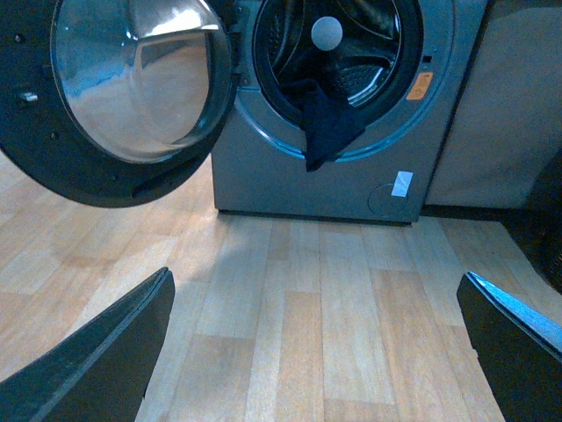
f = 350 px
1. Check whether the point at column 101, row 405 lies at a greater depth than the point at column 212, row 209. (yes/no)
No.
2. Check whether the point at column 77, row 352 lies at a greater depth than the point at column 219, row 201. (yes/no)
No.
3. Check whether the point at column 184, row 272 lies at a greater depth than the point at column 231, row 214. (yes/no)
No.
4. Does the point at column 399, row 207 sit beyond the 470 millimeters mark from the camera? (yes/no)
Yes.
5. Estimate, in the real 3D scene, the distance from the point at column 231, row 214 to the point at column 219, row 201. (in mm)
About 57 millimeters, straight-line.
